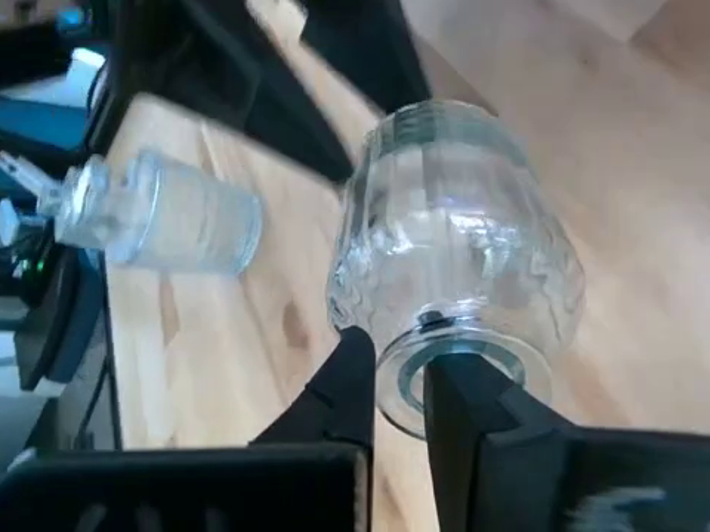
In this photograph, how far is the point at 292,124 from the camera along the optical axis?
5.16 inches

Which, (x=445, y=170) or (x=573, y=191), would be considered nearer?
(x=445, y=170)

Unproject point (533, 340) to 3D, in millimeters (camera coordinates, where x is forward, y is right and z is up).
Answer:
(101, 37, -16)

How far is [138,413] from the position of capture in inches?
15.72

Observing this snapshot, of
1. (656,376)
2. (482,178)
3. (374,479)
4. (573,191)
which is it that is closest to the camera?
(482,178)

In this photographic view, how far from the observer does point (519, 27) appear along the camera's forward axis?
0.637 ft

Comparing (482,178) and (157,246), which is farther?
(157,246)

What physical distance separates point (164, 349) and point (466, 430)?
359mm

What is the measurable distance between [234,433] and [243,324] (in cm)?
6.7

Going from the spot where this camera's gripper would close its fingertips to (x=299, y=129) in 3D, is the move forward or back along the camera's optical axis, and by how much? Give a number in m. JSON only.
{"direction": "forward", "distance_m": 0.022}

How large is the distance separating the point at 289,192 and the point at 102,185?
103 millimetres

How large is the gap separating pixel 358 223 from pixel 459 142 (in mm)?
36

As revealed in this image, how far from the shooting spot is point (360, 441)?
62 mm

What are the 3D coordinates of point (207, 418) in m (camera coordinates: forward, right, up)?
(0.315, -0.097, -0.101)

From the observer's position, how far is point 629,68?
160 millimetres

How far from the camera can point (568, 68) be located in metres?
0.175

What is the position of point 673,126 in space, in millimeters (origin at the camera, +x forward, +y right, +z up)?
(147, 97, 43)

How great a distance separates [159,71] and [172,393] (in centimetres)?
27.8

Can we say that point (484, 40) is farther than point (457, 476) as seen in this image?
Yes

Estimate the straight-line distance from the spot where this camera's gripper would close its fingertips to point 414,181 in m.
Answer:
0.039

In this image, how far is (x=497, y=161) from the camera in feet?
0.390

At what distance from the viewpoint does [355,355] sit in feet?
0.291

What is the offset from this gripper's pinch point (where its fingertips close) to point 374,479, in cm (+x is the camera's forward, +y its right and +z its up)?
(9.6, 0.0, -7.3)

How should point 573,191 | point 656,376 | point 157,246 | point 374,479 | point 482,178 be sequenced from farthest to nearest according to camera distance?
point 157,246 > point 374,479 > point 573,191 > point 656,376 > point 482,178

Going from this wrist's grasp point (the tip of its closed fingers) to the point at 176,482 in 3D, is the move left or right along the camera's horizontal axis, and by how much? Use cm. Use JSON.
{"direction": "left", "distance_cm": 2.2}

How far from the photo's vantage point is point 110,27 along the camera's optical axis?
122mm

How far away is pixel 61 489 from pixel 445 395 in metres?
0.057
